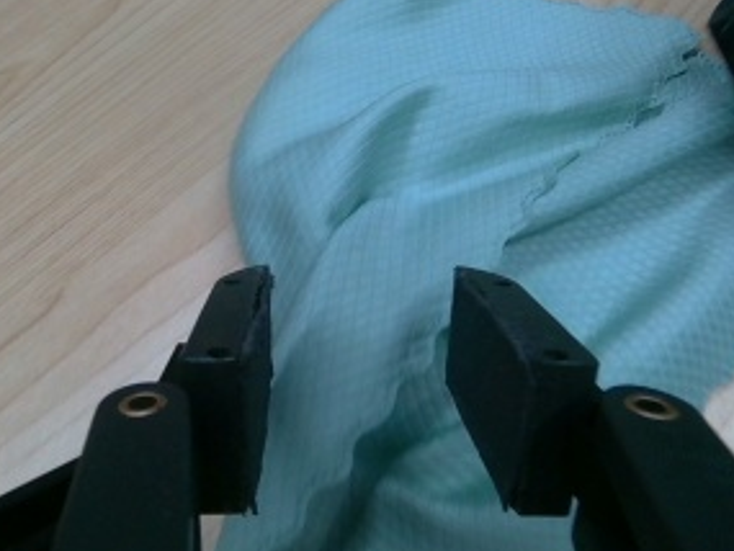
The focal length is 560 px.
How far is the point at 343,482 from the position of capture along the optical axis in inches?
3.80

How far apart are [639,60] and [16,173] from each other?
7.60 inches

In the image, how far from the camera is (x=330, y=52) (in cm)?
16.7

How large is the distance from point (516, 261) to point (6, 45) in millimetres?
200

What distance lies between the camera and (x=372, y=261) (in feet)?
0.362

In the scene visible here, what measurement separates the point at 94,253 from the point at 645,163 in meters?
0.150

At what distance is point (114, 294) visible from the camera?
0.148m

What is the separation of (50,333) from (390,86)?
11.8 centimetres

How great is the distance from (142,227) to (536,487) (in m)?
0.128

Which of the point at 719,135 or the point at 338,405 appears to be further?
the point at 719,135

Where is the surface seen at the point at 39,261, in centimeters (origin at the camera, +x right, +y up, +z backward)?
(-9.6, 0.4, -15.4)

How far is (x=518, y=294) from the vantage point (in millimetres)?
90

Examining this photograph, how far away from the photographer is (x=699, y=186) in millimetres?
153

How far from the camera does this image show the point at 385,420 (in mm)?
101

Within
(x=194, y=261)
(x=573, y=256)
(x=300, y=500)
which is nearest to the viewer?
(x=300, y=500)

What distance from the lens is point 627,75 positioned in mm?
164

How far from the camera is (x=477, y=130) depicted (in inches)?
5.68

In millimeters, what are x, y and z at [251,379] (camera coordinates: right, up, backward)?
(-16, -14, -76)

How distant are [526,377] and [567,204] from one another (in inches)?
2.93

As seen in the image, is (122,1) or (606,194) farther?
(122,1)

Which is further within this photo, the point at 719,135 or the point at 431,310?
the point at 719,135

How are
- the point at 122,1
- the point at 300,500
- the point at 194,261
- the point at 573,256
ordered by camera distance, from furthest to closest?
1. the point at 122,1
2. the point at 194,261
3. the point at 573,256
4. the point at 300,500

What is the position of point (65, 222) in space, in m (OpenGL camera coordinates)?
(-0.091, 0.016, -0.160)
